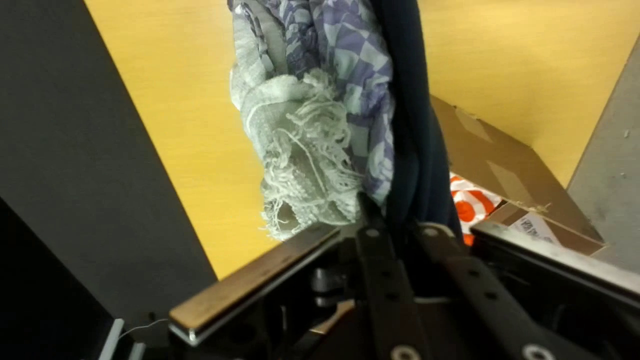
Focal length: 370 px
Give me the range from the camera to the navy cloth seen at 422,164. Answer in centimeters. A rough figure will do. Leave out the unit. 15
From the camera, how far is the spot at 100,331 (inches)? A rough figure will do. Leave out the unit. 104
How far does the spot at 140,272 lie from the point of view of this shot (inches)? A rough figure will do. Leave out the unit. 92
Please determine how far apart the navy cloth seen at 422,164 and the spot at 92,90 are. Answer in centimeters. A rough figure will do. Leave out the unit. 173
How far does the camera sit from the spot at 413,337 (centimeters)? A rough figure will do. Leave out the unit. 7
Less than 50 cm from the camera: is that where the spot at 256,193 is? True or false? False
